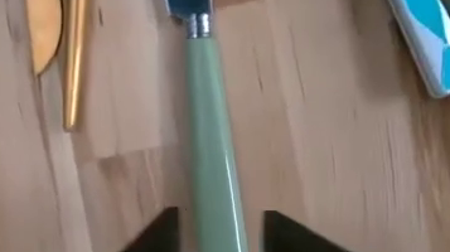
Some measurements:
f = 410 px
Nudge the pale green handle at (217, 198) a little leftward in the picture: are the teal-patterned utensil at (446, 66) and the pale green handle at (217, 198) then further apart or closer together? Further apart.
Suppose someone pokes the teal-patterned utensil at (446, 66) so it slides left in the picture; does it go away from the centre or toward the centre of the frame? Toward the centre.
